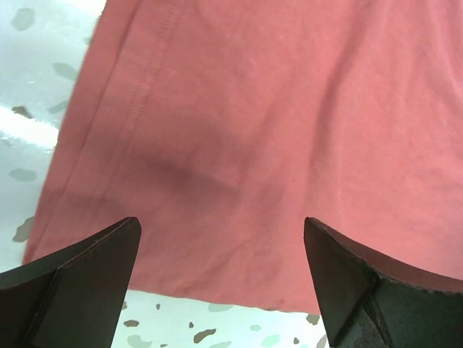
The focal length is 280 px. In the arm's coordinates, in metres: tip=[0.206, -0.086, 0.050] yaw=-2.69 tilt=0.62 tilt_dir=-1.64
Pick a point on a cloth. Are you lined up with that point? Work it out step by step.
Cloth: pixel (226, 121)
Going straight down, the gripper lands at: (201, 194)
Error right in the picture ≈ 0.017 m
Error up in the picture ≈ 0.047 m
Picture right, in the arm's axes = (cos(yaw), sin(yaw)) = (cos(-2.69), sin(-2.69)) = (-0.900, -0.436)
Picture up, in the arm's axes = (-sin(yaw), cos(yaw)) = (0.436, -0.900)
Move = error right · picture right + error up · picture up = 0.017 · (-0.900, -0.436) + 0.047 · (0.436, -0.900) = (0.005, -0.050) m
New position = tip + move = (0.206, -0.086) + (0.005, -0.050) = (0.211, -0.136) m
Distance to move = √(0.005² + (-0.050)²) = 0.050 m
Lined up (within 0.02 m)? 0.050 ≥ 0.02, so no
